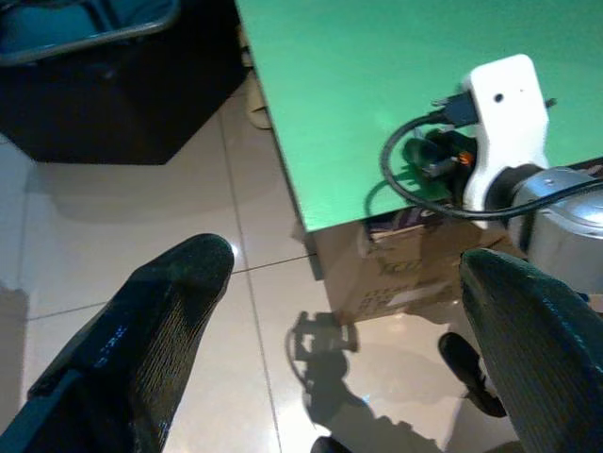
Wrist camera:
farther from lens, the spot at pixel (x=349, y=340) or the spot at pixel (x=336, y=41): The spot at pixel (x=349, y=340).
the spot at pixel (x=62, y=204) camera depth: 92.7 cm.
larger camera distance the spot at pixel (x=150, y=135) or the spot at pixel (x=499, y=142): The spot at pixel (x=150, y=135).
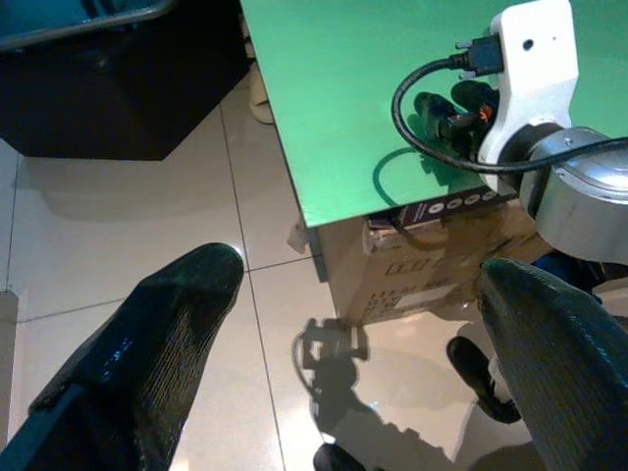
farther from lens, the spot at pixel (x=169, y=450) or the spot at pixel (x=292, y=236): The spot at pixel (x=292, y=236).
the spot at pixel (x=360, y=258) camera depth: 48.0 cm.
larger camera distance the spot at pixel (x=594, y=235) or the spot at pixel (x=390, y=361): The spot at pixel (x=390, y=361).
